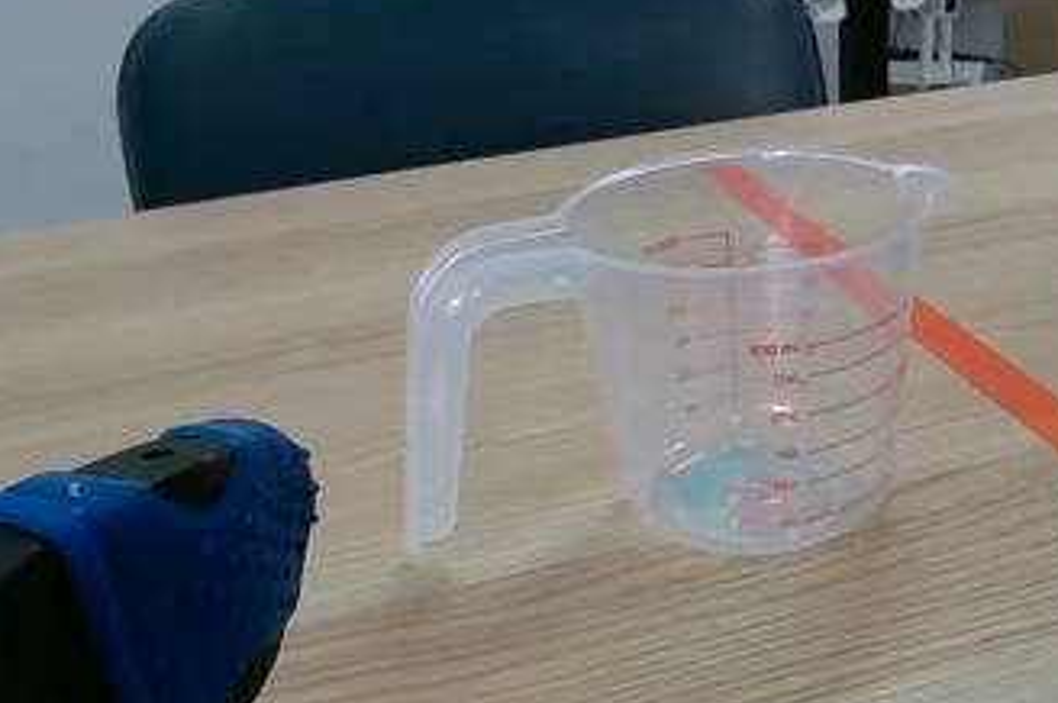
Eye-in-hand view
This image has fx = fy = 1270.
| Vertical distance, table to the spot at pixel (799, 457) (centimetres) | 3 |
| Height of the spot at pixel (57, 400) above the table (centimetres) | 0 |
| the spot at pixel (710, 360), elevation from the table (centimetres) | 6 |
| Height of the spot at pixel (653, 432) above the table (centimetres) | 4 |
